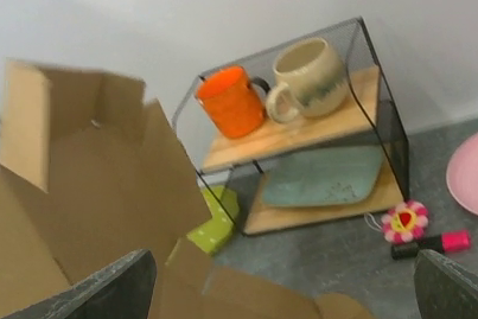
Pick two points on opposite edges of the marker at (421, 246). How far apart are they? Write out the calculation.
Real size ~ 10.8 cm
Edge pixels: (390, 251), (470, 239)
Size in pixels = sqrt((470 - 390)**2 + (251 - 239)**2) = 81 px
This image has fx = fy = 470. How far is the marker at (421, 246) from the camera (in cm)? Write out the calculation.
Depth = focal length * real size / size in pixels = 470 * 10.8 / 81 = 62.7 cm
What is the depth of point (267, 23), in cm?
75.9
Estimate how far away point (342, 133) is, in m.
0.64
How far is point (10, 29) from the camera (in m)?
0.84
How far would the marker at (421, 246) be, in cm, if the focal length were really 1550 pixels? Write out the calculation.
Depth = focal length * real size / size in pixels = 1550 * 10.8 / 81 = 206.7 cm
